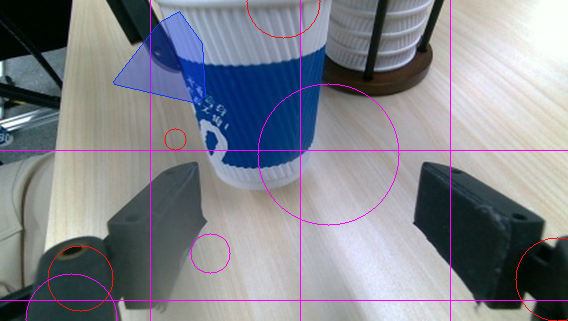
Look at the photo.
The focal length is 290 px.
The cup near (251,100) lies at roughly 123 millimeters from the camera.
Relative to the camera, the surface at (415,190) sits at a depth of 185 millimeters.
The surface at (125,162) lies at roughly 210 millimeters from the camera.
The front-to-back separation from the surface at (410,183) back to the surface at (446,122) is 29 millimeters.
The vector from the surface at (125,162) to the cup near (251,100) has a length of 136 millimeters.
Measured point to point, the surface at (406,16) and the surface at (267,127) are 142 millimeters apart.
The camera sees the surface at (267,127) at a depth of 133 millimeters.
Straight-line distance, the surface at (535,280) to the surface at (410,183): 127 millimeters.
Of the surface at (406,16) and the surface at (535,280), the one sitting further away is the surface at (406,16).
